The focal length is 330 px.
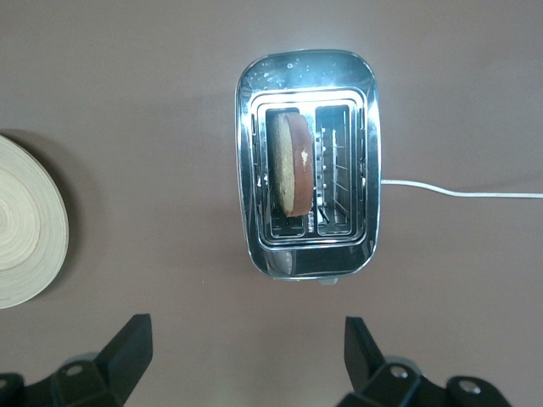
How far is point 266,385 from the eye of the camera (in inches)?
23.98

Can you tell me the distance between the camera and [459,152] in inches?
20.75

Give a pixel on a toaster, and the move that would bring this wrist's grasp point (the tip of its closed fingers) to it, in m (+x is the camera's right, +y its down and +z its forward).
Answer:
[306,72], offset (0.045, -0.196, 0.172)

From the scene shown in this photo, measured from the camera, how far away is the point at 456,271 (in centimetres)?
56.3

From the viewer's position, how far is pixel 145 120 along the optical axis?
0.525 meters

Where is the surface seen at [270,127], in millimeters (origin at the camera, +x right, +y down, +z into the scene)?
(-4, -84, 357)

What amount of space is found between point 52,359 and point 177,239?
0.342 meters

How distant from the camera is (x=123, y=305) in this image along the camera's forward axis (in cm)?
58.4

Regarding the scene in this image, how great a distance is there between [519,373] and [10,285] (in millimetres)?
913

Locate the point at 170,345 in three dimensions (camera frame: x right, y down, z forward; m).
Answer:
(-0.188, 0.257, 0.596)

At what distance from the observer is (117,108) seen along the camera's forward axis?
0.522 m

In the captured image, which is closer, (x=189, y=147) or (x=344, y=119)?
(x=344, y=119)

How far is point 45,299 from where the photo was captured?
586 mm

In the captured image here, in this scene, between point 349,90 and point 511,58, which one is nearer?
point 349,90

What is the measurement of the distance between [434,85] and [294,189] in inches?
13.81

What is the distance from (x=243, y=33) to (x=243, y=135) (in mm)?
240

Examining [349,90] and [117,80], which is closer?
[349,90]

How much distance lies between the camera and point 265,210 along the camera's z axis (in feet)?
1.189
